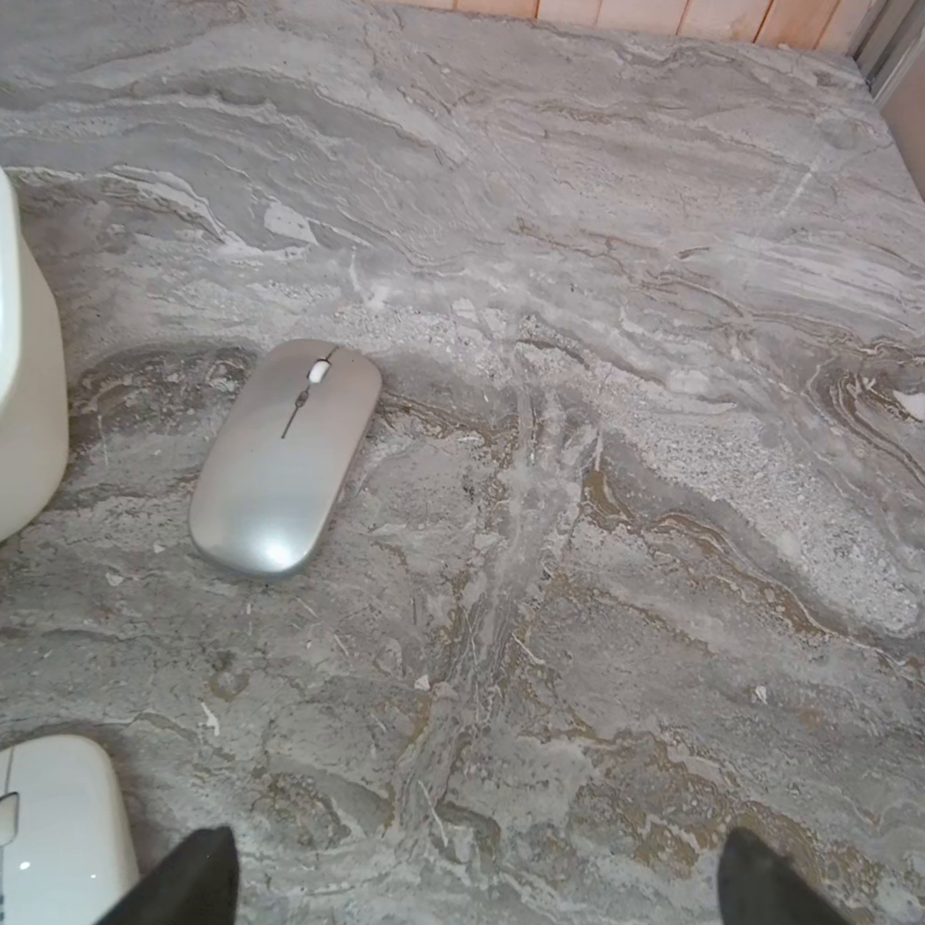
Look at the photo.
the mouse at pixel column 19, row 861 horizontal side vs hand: Left
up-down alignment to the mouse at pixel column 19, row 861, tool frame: 7.8 cm down
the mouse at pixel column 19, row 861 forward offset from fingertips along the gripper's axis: 5.4 cm
